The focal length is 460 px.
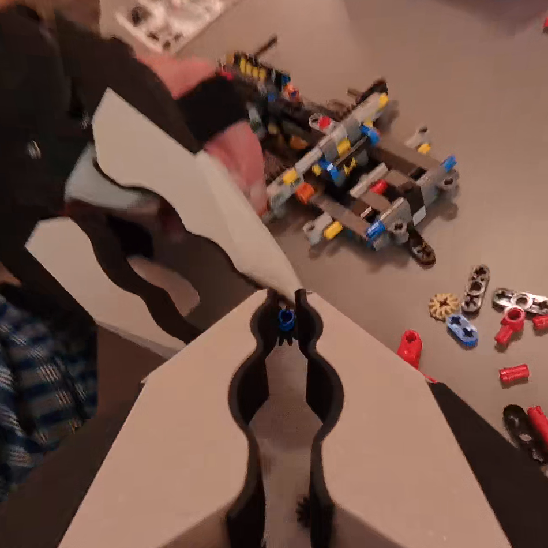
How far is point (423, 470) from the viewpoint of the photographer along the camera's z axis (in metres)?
0.071

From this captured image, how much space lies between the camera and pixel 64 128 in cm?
18.1

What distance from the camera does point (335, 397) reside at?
9.0 cm

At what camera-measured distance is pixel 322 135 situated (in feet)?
0.831

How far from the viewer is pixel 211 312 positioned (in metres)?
0.261

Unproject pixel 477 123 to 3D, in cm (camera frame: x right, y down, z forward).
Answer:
(10.8, -7.6, 25.3)

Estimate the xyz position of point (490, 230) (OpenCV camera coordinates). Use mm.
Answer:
(101, -18, 215)

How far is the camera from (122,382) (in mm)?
260

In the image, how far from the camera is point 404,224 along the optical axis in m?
0.218

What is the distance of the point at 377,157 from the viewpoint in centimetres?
25.9

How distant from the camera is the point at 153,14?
50.7 centimetres
